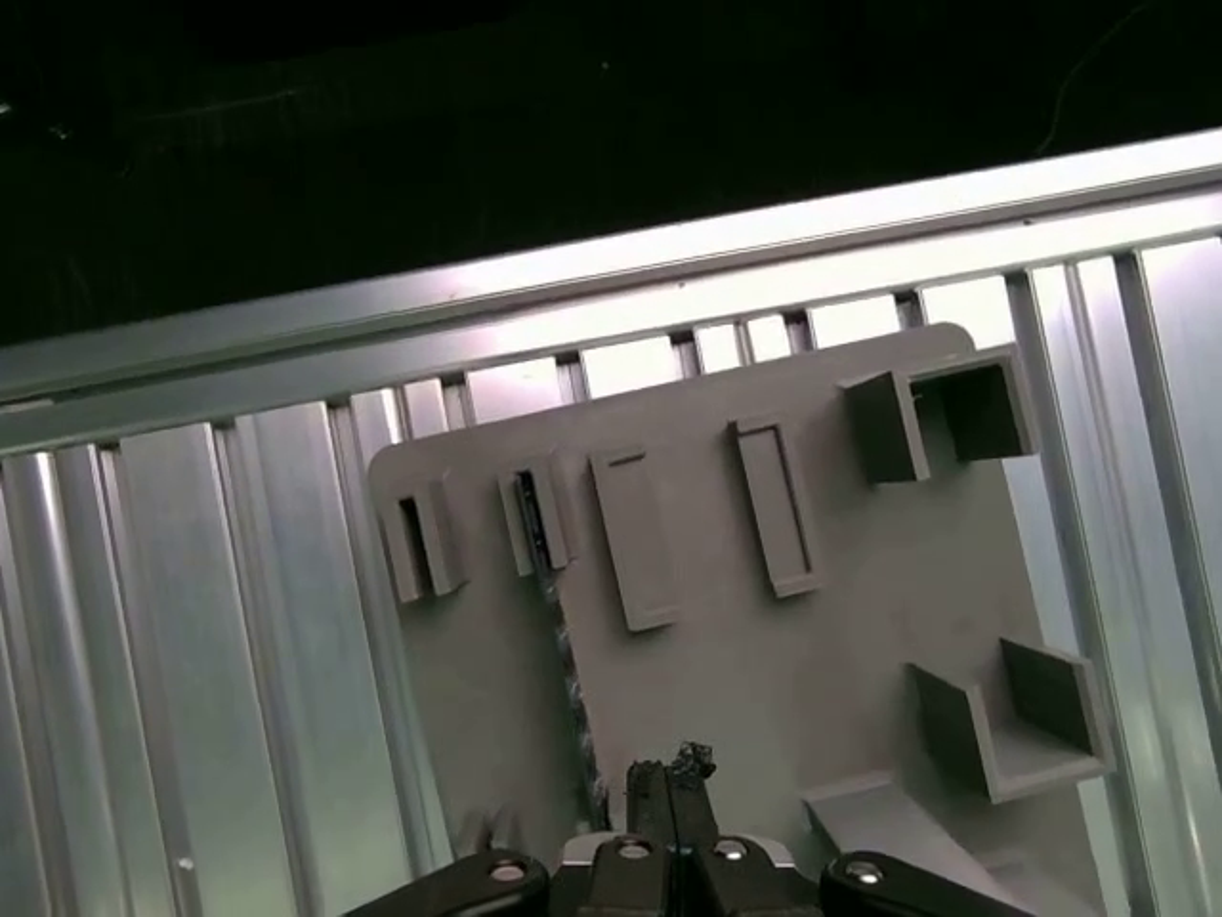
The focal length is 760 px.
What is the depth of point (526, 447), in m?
0.25
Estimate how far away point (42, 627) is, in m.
0.25
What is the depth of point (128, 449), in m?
0.25
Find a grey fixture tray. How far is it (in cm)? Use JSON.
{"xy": [787, 612], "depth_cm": 25.0}
